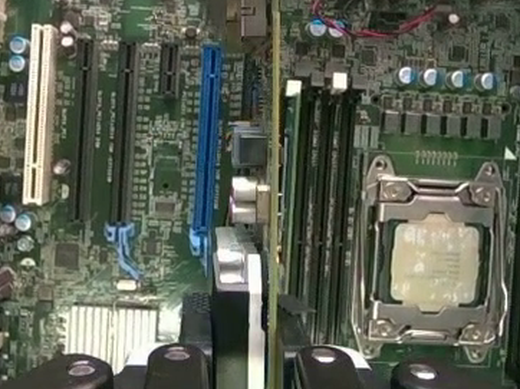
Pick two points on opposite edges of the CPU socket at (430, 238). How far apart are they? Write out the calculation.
Real span ≈ 8.2 cm
Edge pixels: (427, 343), (433, 179)
Apparent span = √((433 − 427)² + (343 − 179)²) = 164 px
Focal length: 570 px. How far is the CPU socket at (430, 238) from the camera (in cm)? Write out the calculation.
Depth = focal length × real span ÷ apparent span = 570 × 8.2 ÷ 164 = 28.5 cm
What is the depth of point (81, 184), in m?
0.278
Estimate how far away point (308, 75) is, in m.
0.280
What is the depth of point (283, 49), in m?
0.283
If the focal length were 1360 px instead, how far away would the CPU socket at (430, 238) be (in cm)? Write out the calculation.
Depth = focal length × real span ÷ apparent span = 1360 × 8.2 ÷ 164 = 68.0 cm
